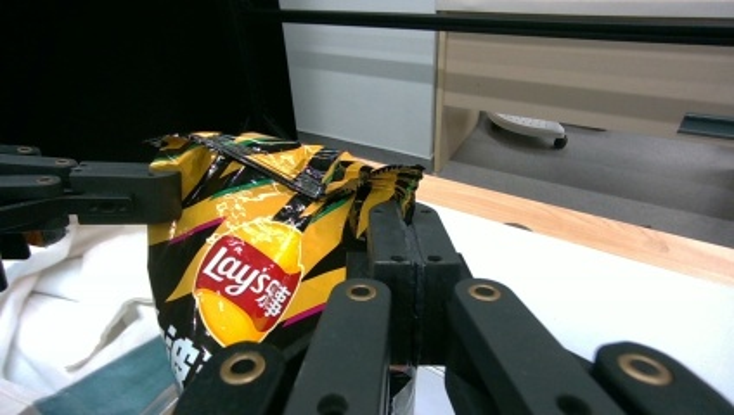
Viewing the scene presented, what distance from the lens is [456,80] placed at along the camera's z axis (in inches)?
57.12

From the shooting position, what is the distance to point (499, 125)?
1.906 metres

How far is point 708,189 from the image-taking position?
146.9cm

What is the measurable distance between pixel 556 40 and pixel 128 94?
1.468m

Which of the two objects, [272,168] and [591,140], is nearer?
[272,168]

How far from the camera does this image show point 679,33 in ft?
2.645

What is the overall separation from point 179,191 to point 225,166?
0.074ft

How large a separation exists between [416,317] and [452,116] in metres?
1.679

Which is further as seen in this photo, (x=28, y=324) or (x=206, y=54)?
(x=206, y=54)

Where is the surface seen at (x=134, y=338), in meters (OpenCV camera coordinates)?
(-0.182, 0.102, 0.292)

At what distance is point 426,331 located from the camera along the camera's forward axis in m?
0.081

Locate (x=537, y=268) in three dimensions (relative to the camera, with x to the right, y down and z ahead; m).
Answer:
(0.175, 0.063, 0.383)

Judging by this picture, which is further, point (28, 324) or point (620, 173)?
point (620, 173)

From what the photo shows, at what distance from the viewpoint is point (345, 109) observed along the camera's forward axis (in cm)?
173.8

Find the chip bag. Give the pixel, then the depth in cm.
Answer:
(260, 251), 14.8 cm

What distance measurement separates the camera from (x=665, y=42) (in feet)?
2.714

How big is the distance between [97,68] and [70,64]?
74 millimetres

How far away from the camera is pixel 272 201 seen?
0.536ft
